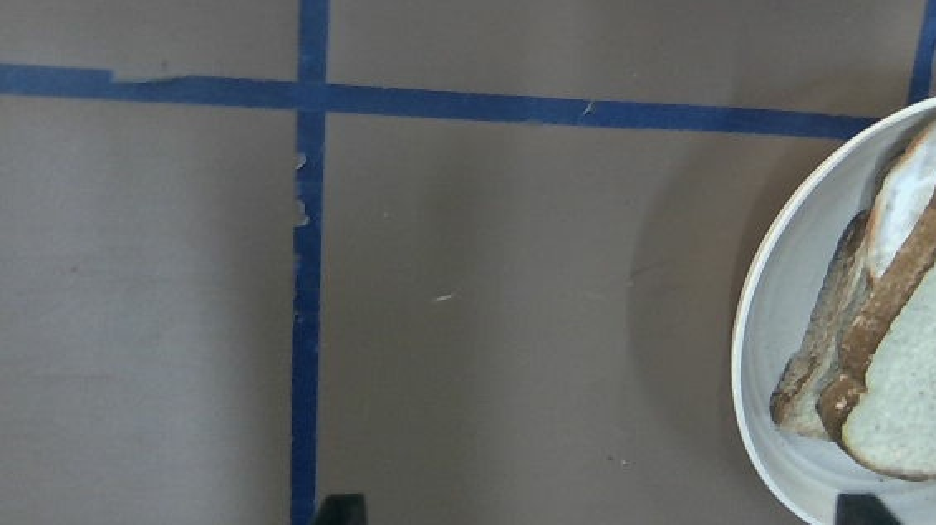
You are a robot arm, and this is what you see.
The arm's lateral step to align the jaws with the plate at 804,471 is 4.1 inches to the right.
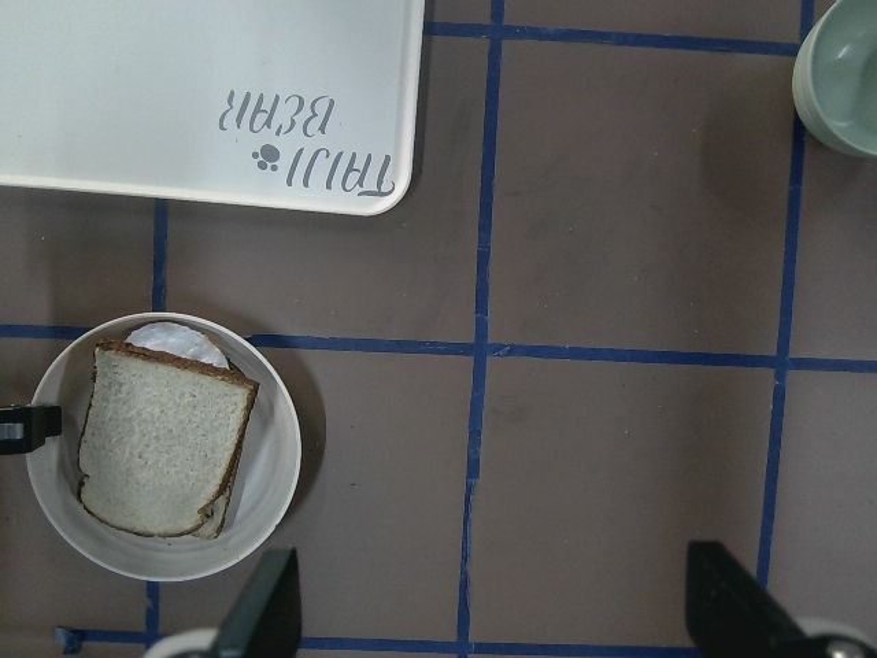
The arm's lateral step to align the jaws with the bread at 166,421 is 8.1 inches to the left.
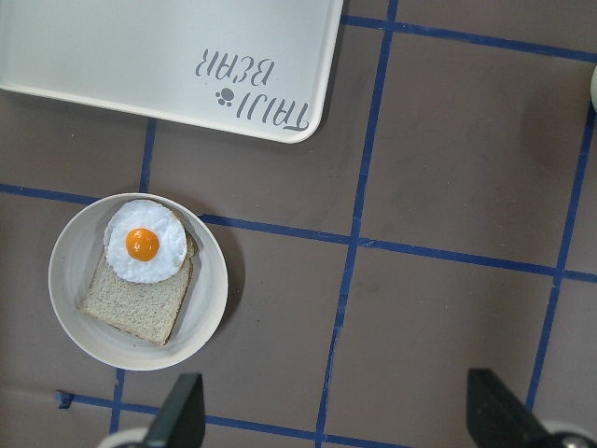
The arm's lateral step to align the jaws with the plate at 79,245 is 10.2 inches to the left.
